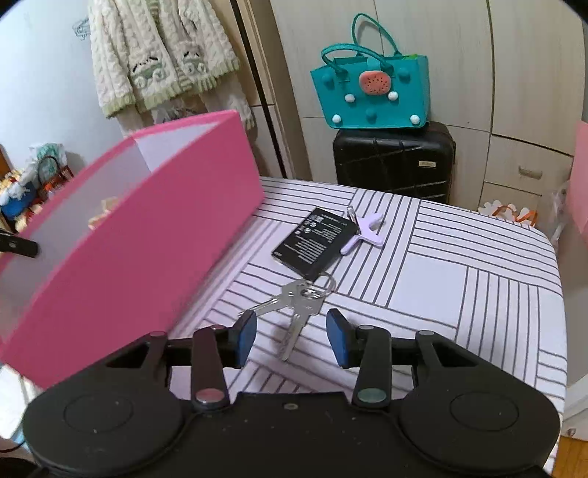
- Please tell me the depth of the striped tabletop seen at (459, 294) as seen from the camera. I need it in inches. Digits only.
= 7.0
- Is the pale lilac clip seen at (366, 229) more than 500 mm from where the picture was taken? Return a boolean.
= False
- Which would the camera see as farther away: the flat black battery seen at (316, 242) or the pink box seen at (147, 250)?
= flat black battery
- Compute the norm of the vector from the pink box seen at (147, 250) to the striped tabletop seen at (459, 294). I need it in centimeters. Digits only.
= 23.8
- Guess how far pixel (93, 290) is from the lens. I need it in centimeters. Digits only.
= 14.7
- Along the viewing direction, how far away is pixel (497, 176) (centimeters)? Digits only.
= 73.7
